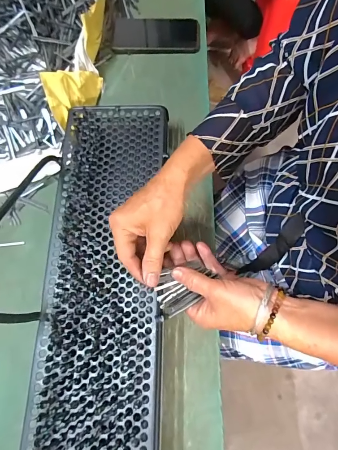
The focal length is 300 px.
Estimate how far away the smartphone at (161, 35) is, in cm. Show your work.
Opposite edges: (112, 35), (200, 35)
Actual size parallel to the image plane ~ 16.2 cm
Size in the image = 200 - 112 = 88 px
Depth = focal length * actual size / size in the image = 300 * 16.2 / 88 = 55.2 cm
